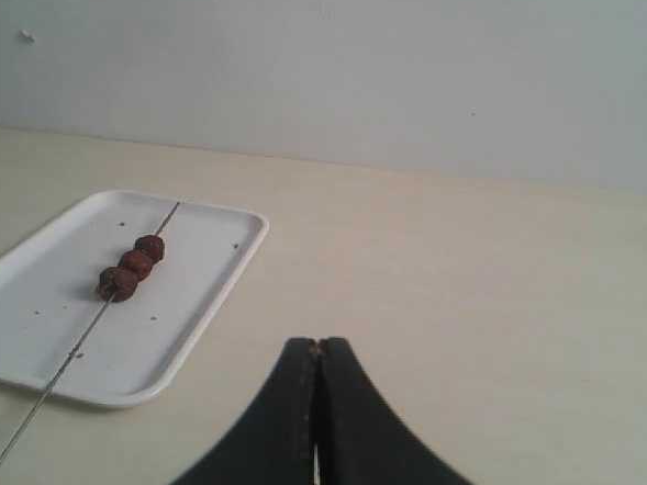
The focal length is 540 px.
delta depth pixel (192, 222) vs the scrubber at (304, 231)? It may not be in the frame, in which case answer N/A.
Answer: N/A
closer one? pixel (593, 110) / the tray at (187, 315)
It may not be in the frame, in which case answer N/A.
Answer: The tray at (187, 315).
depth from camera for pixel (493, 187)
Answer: 64.2 cm.
